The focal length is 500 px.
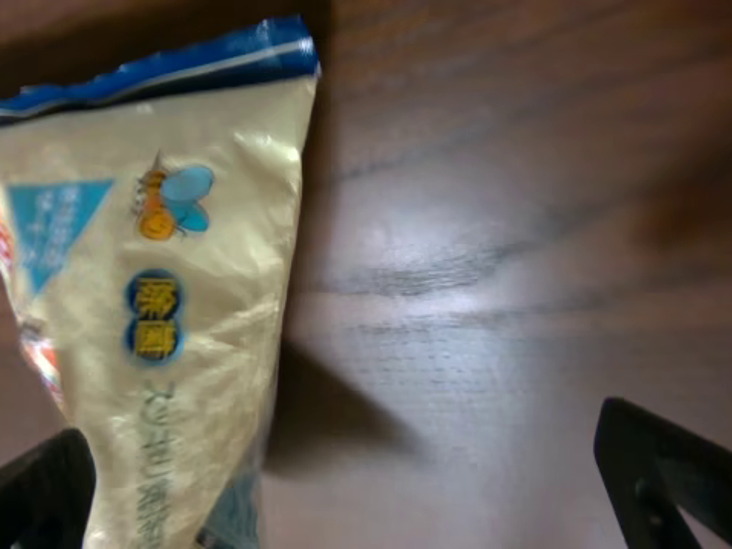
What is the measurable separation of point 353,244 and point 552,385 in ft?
0.23

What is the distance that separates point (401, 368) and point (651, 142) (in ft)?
0.30

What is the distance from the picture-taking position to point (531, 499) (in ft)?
0.56

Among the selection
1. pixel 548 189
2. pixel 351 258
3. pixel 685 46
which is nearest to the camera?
pixel 685 46

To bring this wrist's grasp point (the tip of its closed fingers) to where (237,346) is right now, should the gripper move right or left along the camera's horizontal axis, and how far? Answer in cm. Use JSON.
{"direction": "left", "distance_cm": 2.5}

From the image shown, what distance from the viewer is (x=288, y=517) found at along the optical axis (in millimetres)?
227

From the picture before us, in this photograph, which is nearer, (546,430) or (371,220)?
(371,220)

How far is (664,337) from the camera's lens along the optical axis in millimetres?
127

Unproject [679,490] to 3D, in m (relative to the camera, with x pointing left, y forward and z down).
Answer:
(-0.043, 0.072, 0.030)

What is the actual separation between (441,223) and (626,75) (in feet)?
0.16

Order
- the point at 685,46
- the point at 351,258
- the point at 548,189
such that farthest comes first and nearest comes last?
the point at 351,258
the point at 548,189
the point at 685,46

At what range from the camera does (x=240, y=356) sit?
0.12 meters

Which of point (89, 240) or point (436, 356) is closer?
point (89, 240)

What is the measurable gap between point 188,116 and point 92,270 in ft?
0.14

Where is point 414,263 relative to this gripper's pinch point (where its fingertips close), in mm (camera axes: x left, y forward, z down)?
(-21, 41, -38)

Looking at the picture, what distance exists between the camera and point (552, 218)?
11.9cm

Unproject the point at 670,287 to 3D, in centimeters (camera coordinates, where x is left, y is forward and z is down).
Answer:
(-7.0, 12.0, 0.3)

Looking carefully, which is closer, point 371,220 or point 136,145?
point 136,145

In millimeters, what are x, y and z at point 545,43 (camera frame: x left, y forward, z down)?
(-35, 101, -46)

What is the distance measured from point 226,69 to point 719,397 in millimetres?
144

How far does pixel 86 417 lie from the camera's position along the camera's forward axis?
11.5 centimetres

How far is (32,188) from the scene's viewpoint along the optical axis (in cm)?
11.0

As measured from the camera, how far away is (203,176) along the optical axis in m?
0.11

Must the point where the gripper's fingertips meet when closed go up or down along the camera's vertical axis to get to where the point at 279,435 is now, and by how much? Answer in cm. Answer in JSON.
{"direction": "down", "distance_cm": 3.0}

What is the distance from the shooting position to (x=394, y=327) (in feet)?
0.49

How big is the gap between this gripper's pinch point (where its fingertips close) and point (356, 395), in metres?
0.08

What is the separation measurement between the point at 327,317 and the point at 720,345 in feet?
0.33
